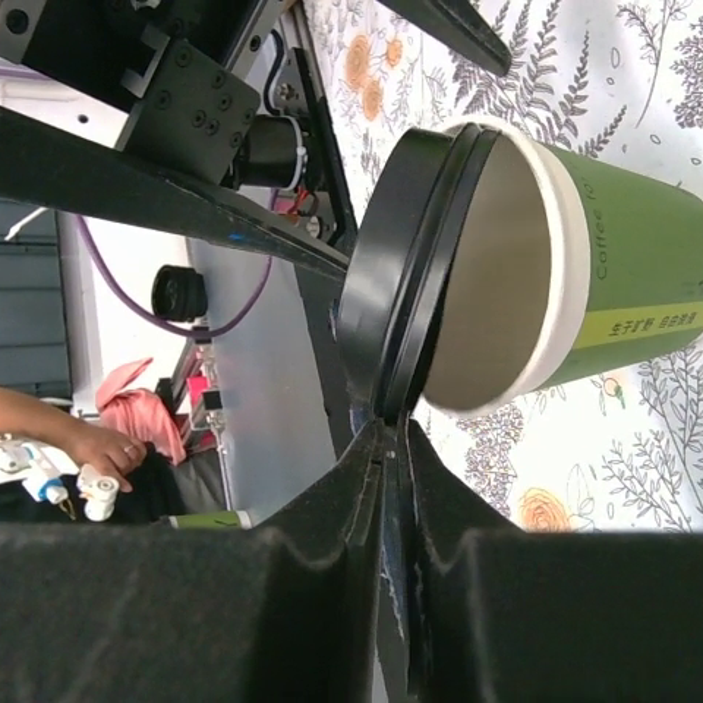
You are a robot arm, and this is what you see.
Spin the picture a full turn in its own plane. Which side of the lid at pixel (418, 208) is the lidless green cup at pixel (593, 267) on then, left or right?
Right

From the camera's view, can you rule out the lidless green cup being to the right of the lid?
No

